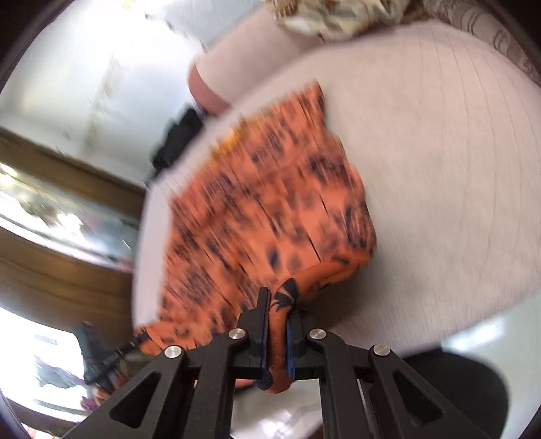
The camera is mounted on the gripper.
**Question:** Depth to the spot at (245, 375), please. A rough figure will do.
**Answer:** 0.07 m.

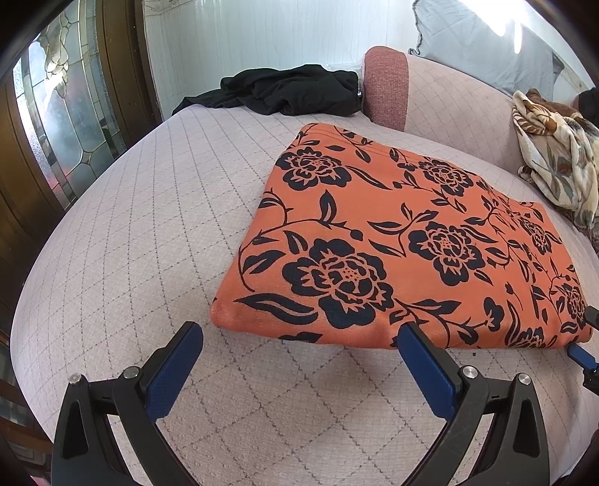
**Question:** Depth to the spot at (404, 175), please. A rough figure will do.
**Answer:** 0.24 m.

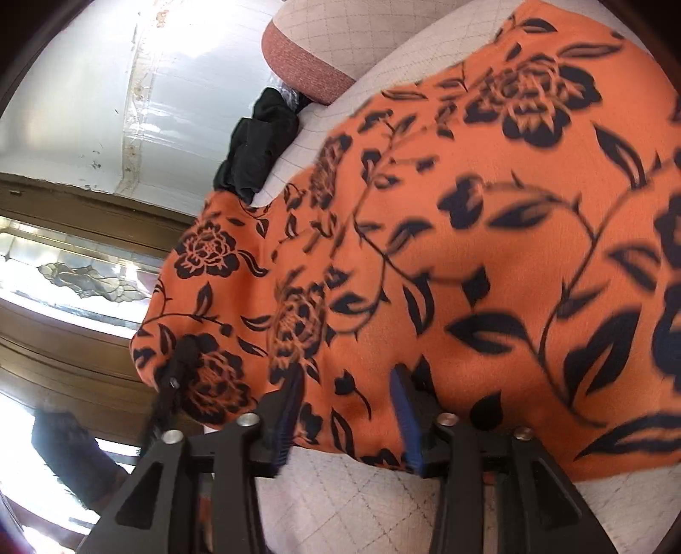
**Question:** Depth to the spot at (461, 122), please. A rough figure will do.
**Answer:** 0.10 m.

